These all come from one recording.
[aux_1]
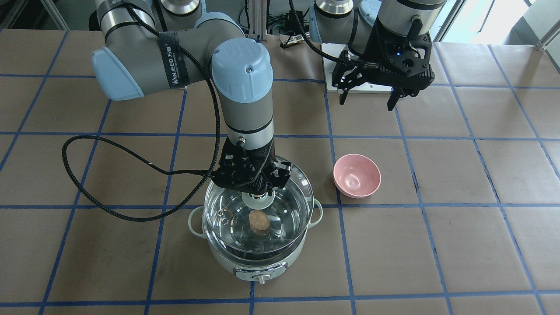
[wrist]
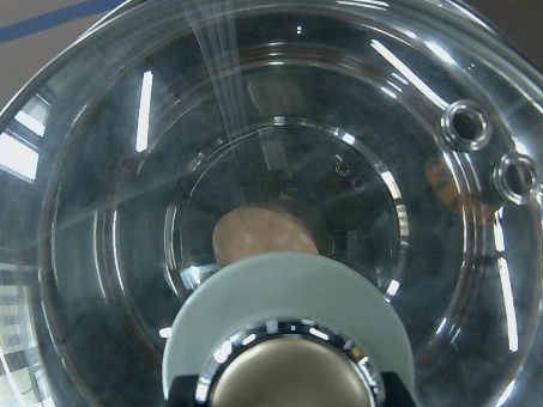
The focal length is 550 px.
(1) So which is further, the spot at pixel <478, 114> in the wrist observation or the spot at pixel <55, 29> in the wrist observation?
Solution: the spot at pixel <55, 29> in the wrist observation
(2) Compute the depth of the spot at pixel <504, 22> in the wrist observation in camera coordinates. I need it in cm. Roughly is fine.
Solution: 33cm
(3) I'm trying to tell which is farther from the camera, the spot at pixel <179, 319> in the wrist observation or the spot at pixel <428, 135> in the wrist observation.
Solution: the spot at pixel <428, 135> in the wrist observation
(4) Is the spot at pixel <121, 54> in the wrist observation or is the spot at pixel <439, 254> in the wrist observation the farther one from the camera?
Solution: the spot at pixel <439, 254> in the wrist observation
